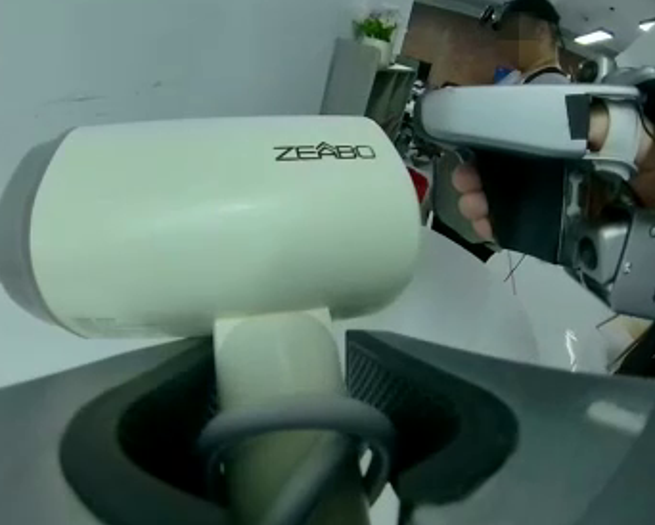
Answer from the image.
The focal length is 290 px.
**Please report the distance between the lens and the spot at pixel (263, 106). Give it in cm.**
roughly 50.6 cm

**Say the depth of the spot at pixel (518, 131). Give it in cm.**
roughly 10.3 cm

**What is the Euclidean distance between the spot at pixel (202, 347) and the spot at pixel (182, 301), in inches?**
roughly 0.8 in

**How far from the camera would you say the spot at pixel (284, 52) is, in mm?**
roughly 469 mm

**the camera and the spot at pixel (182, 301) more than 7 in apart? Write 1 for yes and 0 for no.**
0

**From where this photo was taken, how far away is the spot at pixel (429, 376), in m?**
roughly 0.081 m

